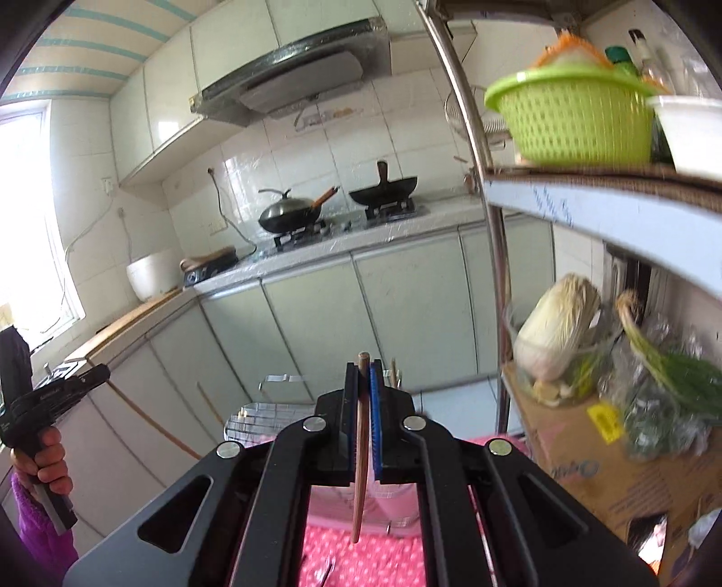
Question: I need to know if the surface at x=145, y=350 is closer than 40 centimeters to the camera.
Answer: no

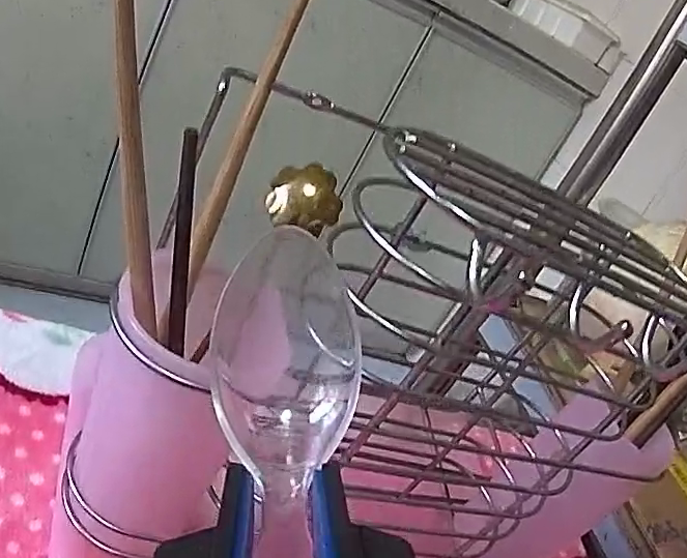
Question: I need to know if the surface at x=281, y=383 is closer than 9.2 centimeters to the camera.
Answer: no

